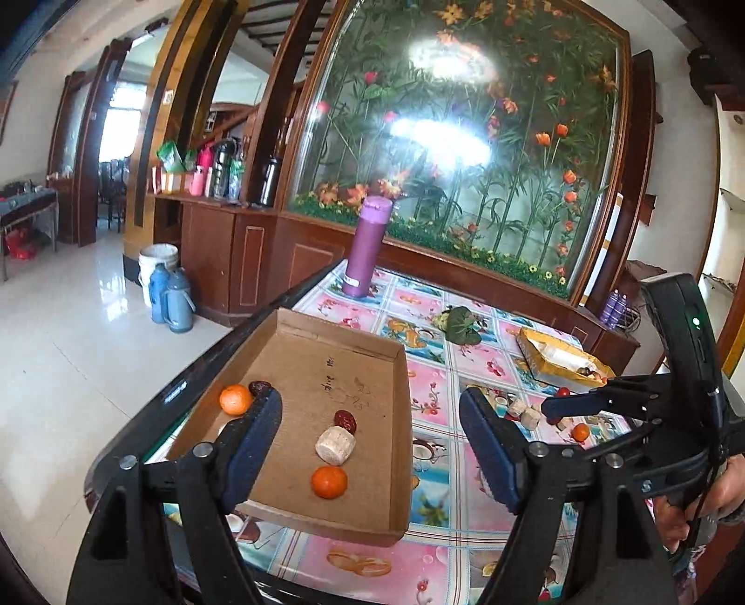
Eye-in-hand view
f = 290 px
> In the robot's view, is the purple flask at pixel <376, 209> wider than 5in? Reply YES or NO.
NO.
> Is the cardboard tray at pixel <324, 368> down or up from the purple flask, going by the image?
down
> Which is it for the cardboard tray at pixel <324, 368> to reach the purple flask: farther from the camera, or closer to it?
farther
